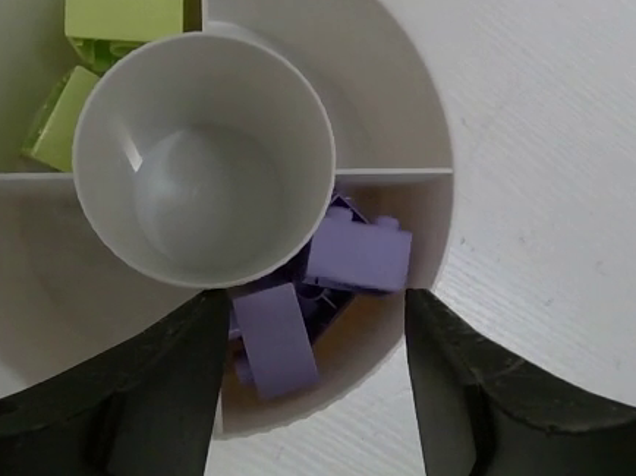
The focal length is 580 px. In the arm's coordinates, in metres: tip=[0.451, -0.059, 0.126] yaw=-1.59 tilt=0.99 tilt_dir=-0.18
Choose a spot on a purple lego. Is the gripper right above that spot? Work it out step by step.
Purple lego: pixel (270, 321)
Going straight down, the gripper lands at: (296, 298)
Gap right in the picture ≈ -0.008 m
Gap up in the picture ≈ -0.006 m
Picture right, in the arm's axes = (cos(yaw), sin(yaw)) = (cos(-1.59), sin(-1.59)) = (-0.019, -1.000)
Picture up, in the arm's axes = (-sin(yaw), cos(yaw)) = (1.000, -0.019)
Move = gap right × picture right + gap up × picture up = -0.008 × (-0.019, -1.000) + (-0.006) × (1.000, -0.019) = (-0.006, 0.008) m
Goal = tip + move = (0.451, -0.059) + (-0.006, 0.008) = (0.445, -0.051) m
Distance to move = √((-0.006)² + 0.008²) = 0.010 m
Lined up (within 0.02 m)? 0.010 < 0.02, so yes
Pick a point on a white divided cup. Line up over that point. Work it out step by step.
White divided cup: pixel (205, 141)
Going straight down, the gripper lands at: (296, 298)
Gap right in the picture ≈ -0.027 m
Gap up in the picture ≈ 0.059 m
Picture right, in the arm's axes = (cos(yaw), sin(yaw)) = (cos(-1.59), sin(-1.59)) = (-0.019, -1.000)
Picture up, in the arm's axes = (-sin(yaw), cos(yaw)) = (1.000, -0.019)
Move = gap right × picture right + gap up × picture up = -0.027 × (-0.019, -1.000) + 0.059 × (1.000, -0.019) = (0.060, 0.026) m
Goal = tip + move = (0.451, -0.059) + (0.060, 0.026) = (0.511, -0.033) m
Distance to move = √(0.060² + 0.026²) = 0.065 m
Lined up to begin with (within 0.02 m)? 0.065 ≥ 0.02, so no
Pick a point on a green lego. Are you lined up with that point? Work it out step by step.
Green lego: pixel (117, 10)
Going straight down, the gripper lands at: (296, 298)
Gap right in the picture ≈ -0.053 m
Gap up in the picture ≈ 0.081 m
Picture right, in the arm's axes = (cos(yaw), sin(yaw)) = (cos(-1.59), sin(-1.59)) = (-0.019, -1.000)
Picture up, in the arm's axes = (-sin(yaw), cos(yaw)) = (1.000, -0.019)
Move = gap right × picture right + gap up × picture up = -0.053 × (-0.019, -1.000) + 0.081 × (1.000, -0.019) = (0.082, 0.051) m
Goal = tip + move = (0.451, -0.059) + (0.082, 0.051) = (0.533, -0.008) m
Distance to move = √(0.082² + 0.051²) = 0.097 m
Lined up (within 0.02 m)? 0.097 ≥ 0.02, so no
